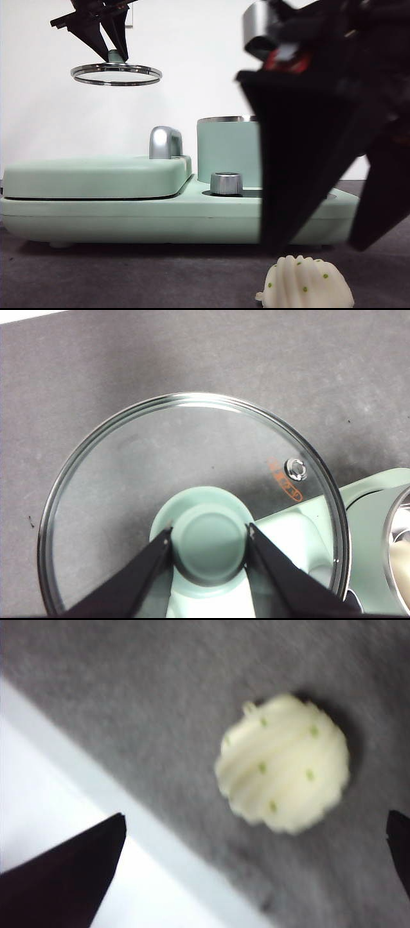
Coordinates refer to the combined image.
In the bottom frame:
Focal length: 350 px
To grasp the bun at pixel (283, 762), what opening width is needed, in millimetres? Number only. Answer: 56
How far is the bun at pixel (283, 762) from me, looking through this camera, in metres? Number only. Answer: 0.144
